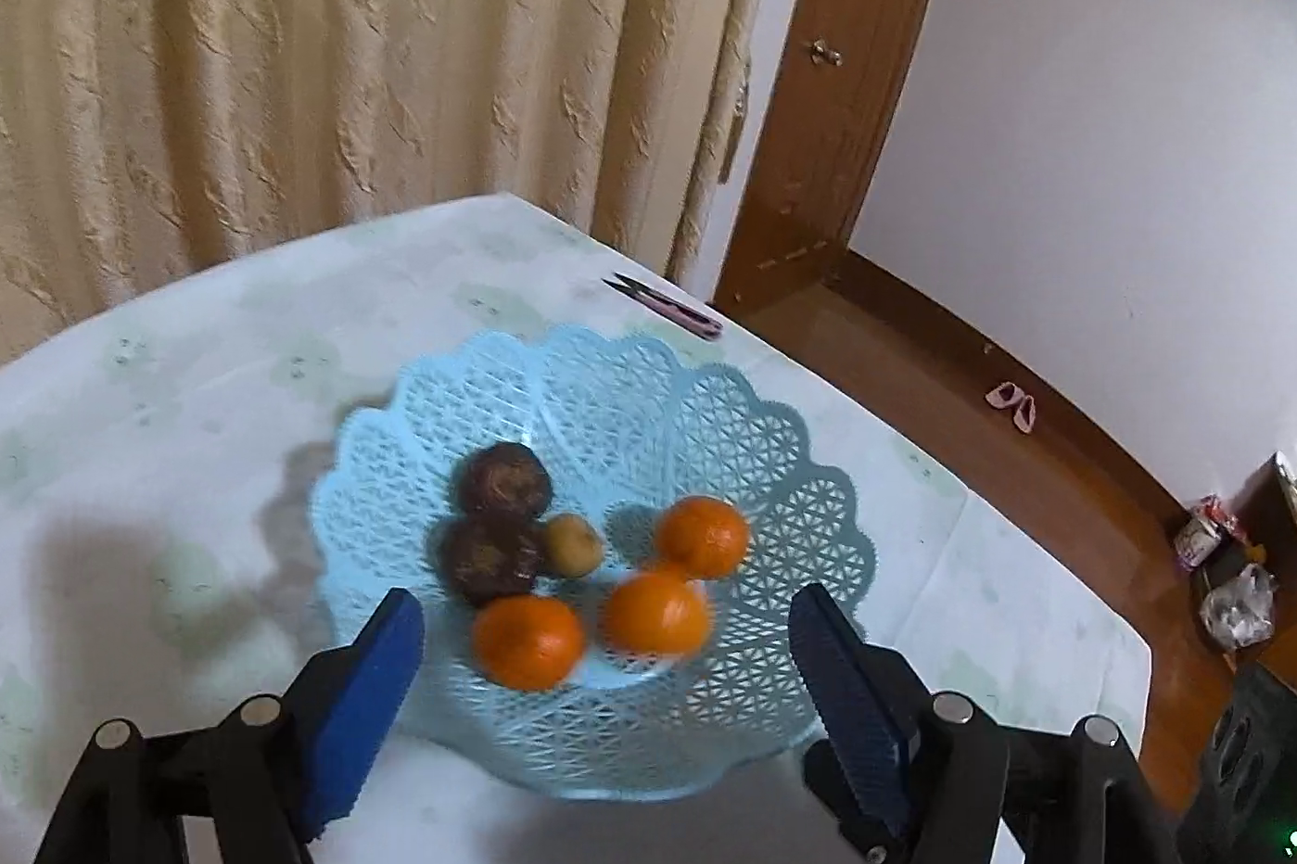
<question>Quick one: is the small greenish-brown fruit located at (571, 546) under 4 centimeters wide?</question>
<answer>yes</answer>
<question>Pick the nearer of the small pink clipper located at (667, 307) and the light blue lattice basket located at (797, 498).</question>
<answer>Looks like the light blue lattice basket.</answer>
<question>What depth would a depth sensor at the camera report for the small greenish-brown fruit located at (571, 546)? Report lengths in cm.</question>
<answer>Roughly 22.8 centimeters from the viewpoint.</answer>
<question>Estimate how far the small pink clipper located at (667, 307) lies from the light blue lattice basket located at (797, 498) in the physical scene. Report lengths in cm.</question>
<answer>Roughly 21.6 centimeters in a straight line.</answer>
